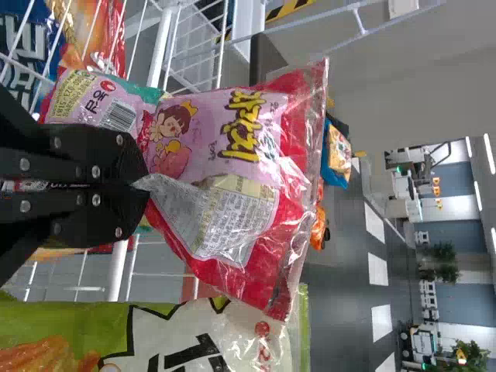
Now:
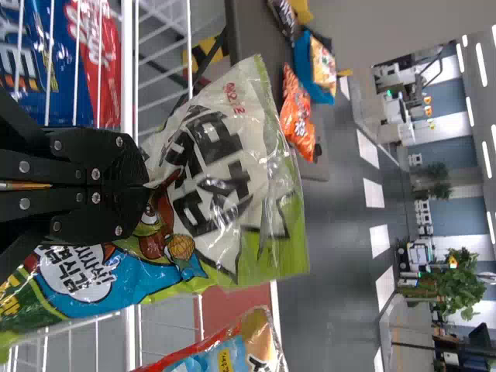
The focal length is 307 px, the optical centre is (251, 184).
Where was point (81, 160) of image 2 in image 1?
on the gripper
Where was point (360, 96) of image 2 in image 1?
[370, 171]
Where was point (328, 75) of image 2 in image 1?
[343, 161]
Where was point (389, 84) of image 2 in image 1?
[398, 161]
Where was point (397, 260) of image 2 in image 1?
[399, 346]
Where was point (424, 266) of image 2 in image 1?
[429, 357]
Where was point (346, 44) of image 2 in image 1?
[362, 129]
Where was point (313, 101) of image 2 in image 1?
[326, 183]
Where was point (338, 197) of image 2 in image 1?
[341, 271]
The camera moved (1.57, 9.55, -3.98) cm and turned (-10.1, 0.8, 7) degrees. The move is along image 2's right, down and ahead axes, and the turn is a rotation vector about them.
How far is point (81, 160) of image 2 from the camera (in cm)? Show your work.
Same point in image 1: it moves with the camera, so can't triangulate
Depth ≈ 12.9 cm
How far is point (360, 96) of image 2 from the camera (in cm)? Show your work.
Same point in image 1: (370, 171)
Lens distortion: small
Corrected for the turn = (370, 171) rotated by (10.1, -0.8, -7) degrees = (362, 101)
Parallax in y = 101 - 96 = 5 px, too small to triangulate
Depth ≈ 562.3 cm
